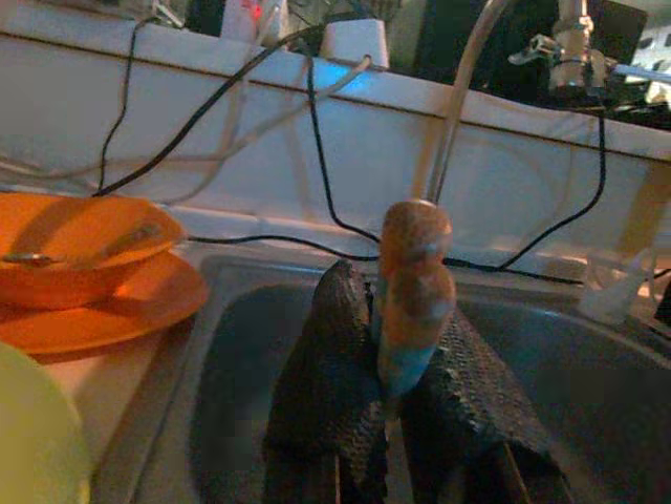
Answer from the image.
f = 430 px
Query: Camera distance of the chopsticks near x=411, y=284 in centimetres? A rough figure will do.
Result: roughly 6 cm
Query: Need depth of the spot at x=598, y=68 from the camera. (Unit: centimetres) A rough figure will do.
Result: roughly 31 cm
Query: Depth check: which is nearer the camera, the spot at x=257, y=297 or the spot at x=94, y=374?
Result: the spot at x=94, y=374
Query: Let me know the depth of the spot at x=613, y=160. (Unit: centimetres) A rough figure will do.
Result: roughly 58 cm
